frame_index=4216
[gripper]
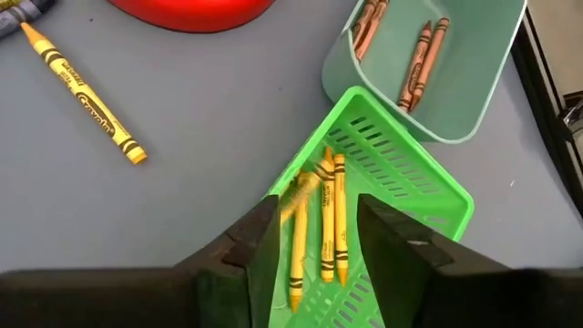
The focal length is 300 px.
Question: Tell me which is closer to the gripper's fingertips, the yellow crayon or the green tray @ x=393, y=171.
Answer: The green tray.

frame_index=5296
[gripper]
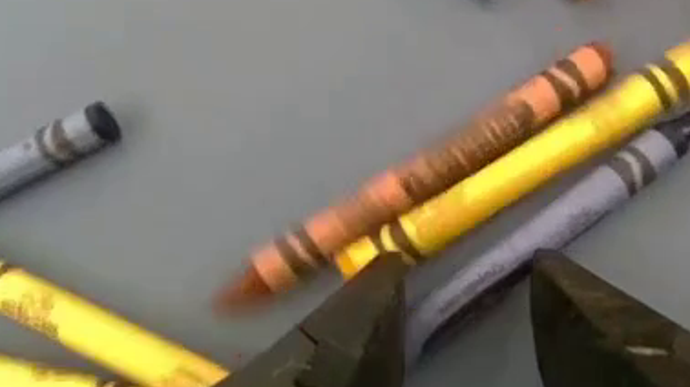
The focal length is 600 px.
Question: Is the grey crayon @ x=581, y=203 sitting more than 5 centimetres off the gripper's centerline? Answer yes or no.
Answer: No.

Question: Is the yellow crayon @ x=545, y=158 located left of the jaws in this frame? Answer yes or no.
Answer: No.

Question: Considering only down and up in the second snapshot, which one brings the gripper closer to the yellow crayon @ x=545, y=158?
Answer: Up.

